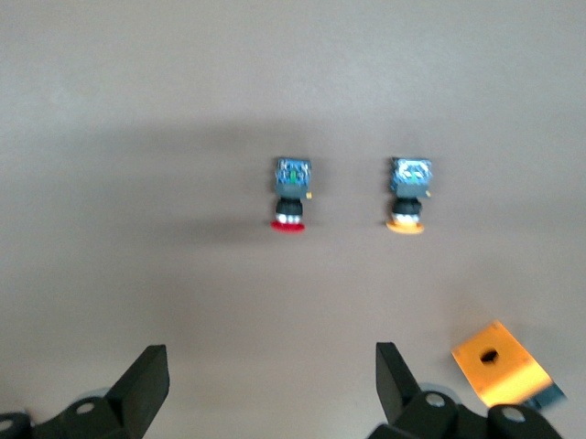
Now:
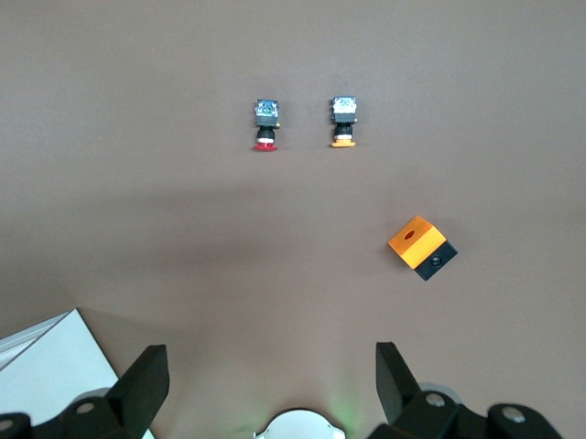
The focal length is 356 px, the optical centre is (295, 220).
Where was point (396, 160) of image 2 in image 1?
[477, 246]
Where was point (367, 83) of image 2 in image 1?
[448, 136]
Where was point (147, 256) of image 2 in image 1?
[118, 354]
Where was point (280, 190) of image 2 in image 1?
[305, 280]
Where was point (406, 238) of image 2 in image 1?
[483, 360]
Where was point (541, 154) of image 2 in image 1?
out of view
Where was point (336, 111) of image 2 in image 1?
[399, 180]
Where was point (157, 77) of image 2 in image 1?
[126, 114]
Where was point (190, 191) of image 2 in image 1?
[177, 275]
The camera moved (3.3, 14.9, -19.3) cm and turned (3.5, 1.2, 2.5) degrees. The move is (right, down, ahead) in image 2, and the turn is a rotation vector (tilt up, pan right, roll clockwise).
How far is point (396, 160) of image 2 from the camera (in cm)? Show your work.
Match in image 1: (477, 246)
Lens distortion: small
With the camera's turn undone = (477, 246) rotated by (-3.5, -1.2, -2.5) degrees = (470, 260)
Disparity in y = 260 - 160 = 100 px
Pixels from centre = 260 - 220 = 40 px
Depth = (focal length · move down - pixels from centre · move ahead) / disparity = (356 · 14.9 - 40 · (-19.3)) / 100 = (5304.4 - (-772)) / 100 = 6076.4 / 100 = 60.8 cm
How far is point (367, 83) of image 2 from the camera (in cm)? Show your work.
Match in image 1: (448, 136)
Lens distortion: small
With the camera's turn undone = (448, 136) rotated by (-3.5, -1.2, -2.5) degrees = (434, 153)
Disparity in y = 153 - 83 = 70 px
Pixels from centre = 153 - 220 = -67 px
Depth = (focal length · move down - pixels from centre · move ahead) / disparity = (356 · 14.9 - (-67) · (-19.3)) / 70 = (5304.4 - 1293.1) / 70 = 4011.3 / 70 = 57.3 cm
